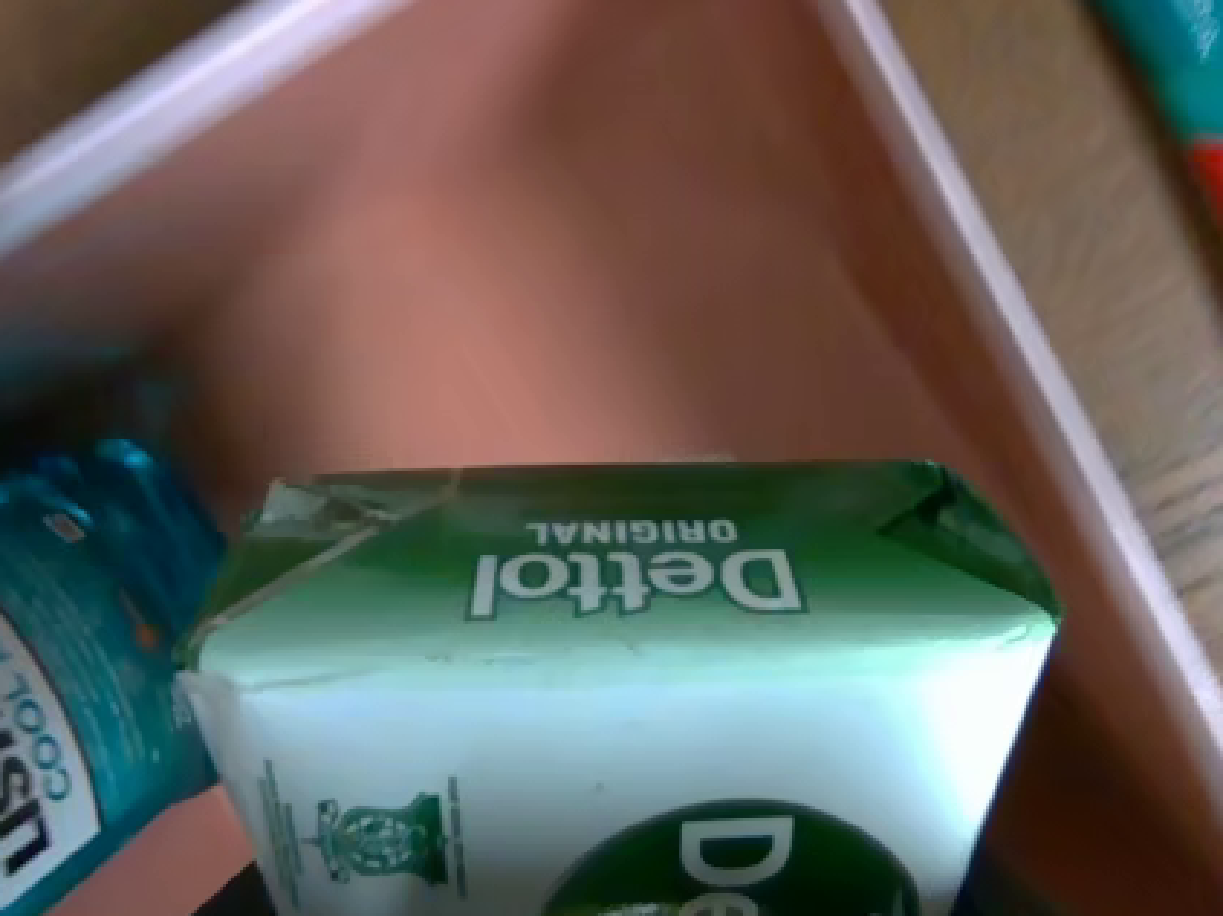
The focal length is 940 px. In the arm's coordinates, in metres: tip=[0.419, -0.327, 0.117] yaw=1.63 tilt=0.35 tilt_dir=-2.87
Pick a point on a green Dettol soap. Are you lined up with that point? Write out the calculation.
Green Dettol soap: pixel (611, 700)
Spot straight below the gripper: (627, 831)
Gap right in the picture ≈ 0.003 m
Gap up in the picture ≈ 0.027 m
Picture right, in the arm's axes = (cos(yaw), sin(yaw)) = (cos(1.63), sin(1.63)) = (-0.059, 0.998)
Picture up, in the arm's axes = (-sin(yaw), cos(yaw)) = (-0.998, -0.059)
Move = gap right × picture right + gap up × picture up = 0.003 × (-0.059, 0.998) + 0.027 × (-0.998, -0.059) = (-0.027, 0.001) m
Goal = tip + move = (0.419, -0.327) + (-0.027, 0.001) = (0.392, -0.326) m
Distance to move = √((-0.027)² + 0.001²) = 0.027 m
Lined up (within 0.02 m)? 0.027 ≥ 0.02, so no
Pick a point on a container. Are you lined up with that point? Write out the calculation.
Container: pixel (490, 221)
Spot straight below the gripper: (627, 831)
Gap right in the picture ≈ -0.041 m
Gap up in the picture ≈ 0.081 m
Picture right, in the arm's axes = (cos(yaw), sin(yaw)) = (cos(1.63), sin(1.63)) = (-0.059, 0.998)
Picture up, in the arm's axes = (-sin(yaw), cos(yaw)) = (-0.998, -0.059)
Move = gap right × picture right + gap up × picture up = -0.041 × (-0.059, 0.998) + 0.081 × (-0.998, -0.059) = (-0.078, -0.046) m
Goal = tip + move = (0.419, -0.327) + (-0.078, -0.046) = (0.341, -0.373) m
Distance to move = √((-0.078)² + (-0.046)²) = 0.091 m
Lined up (within 0.02 m)? 0.091 ≥ 0.02, so no
